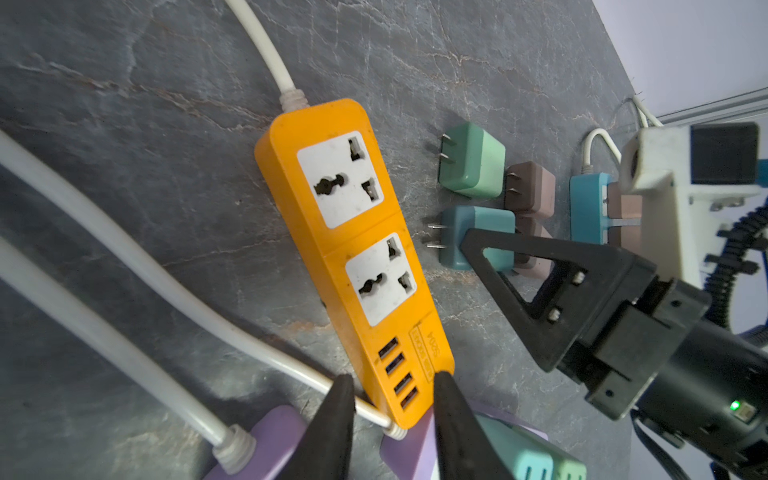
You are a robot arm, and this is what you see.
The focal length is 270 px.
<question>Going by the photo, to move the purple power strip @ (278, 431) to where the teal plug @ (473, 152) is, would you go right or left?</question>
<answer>right</answer>
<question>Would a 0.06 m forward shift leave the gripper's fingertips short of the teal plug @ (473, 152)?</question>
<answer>yes</answer>
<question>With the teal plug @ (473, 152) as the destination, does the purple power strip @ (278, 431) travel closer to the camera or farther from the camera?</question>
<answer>farther</answer>
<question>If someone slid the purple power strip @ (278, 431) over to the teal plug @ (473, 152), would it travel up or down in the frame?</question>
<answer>up</answer>
